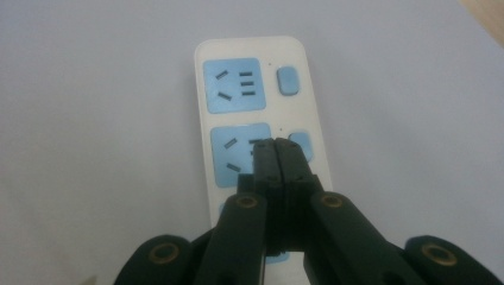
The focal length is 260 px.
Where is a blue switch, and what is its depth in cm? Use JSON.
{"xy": [288, 80], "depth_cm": 16.0}
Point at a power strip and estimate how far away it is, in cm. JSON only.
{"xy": [256, 50], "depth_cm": 16.4}
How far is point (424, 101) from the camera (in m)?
0.205
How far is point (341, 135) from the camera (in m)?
0.190
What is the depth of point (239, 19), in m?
0.200
